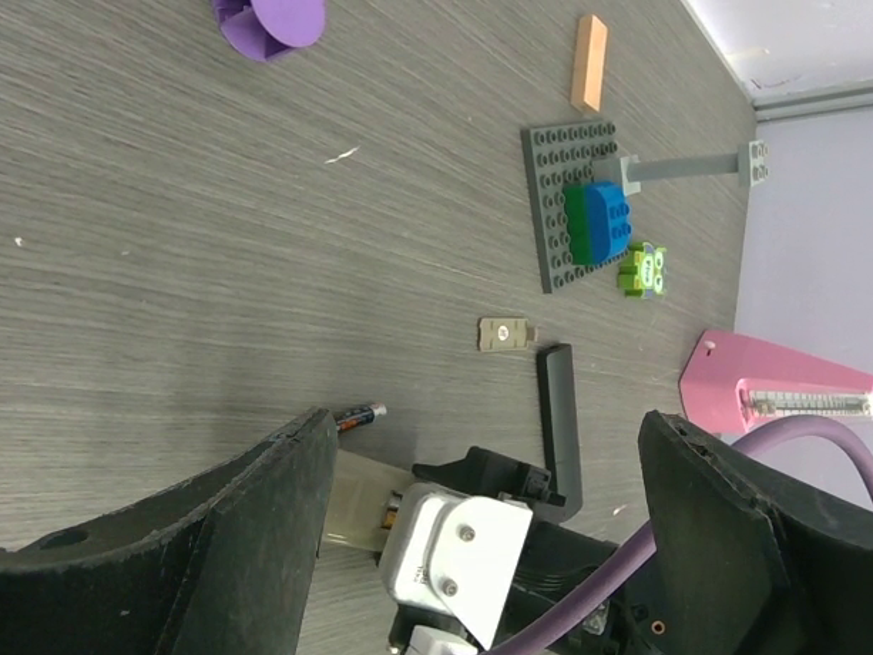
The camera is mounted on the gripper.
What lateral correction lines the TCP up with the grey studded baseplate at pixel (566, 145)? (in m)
Approximately 0.05 m right.
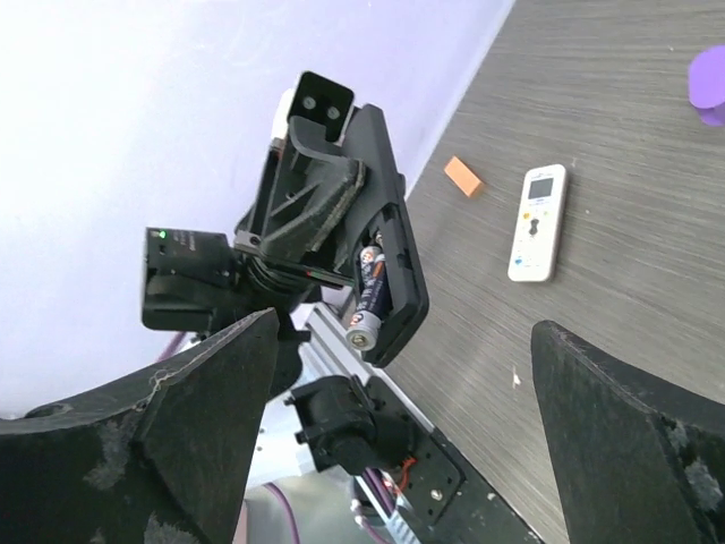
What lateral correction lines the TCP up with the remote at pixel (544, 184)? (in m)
Approximately 0.15 m right.
